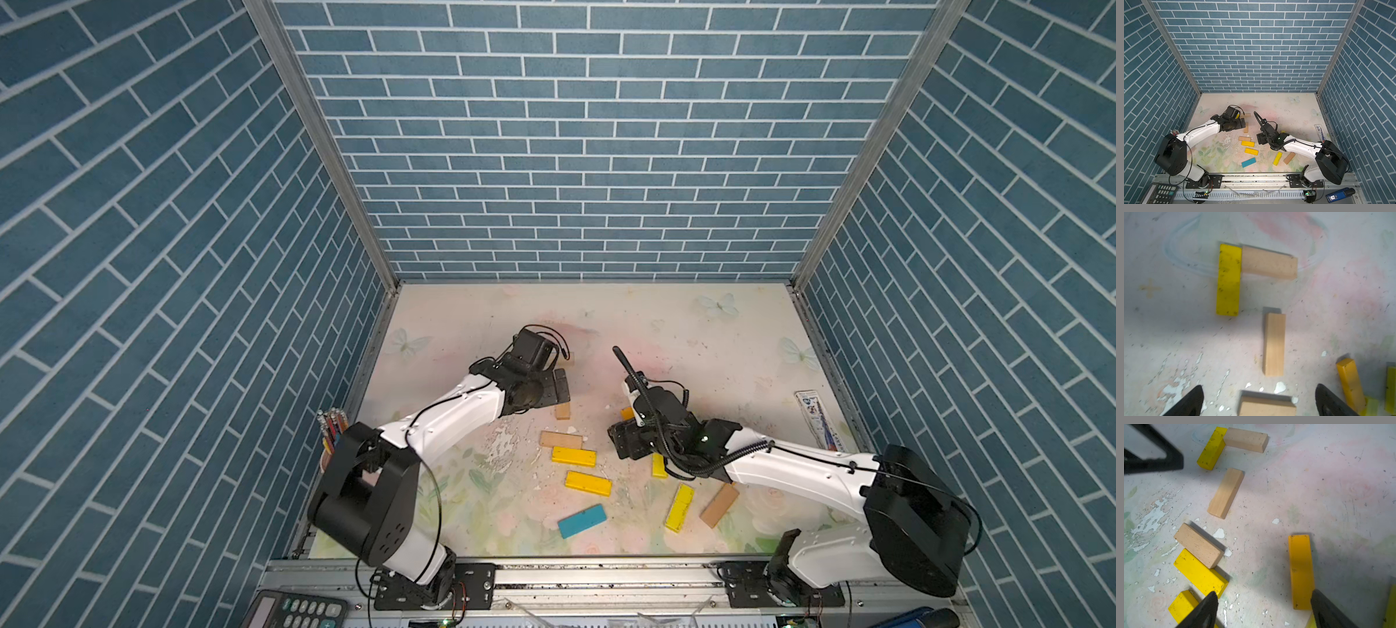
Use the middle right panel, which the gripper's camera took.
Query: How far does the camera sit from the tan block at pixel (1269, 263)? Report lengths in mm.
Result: 177 mm
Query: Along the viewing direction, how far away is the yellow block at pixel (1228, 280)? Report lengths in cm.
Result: 16.0 cm
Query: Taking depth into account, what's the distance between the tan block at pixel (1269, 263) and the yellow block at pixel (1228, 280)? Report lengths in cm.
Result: 6.6 cm
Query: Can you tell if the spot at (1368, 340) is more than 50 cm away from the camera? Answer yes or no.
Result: no
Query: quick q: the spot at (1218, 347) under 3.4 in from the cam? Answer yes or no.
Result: no
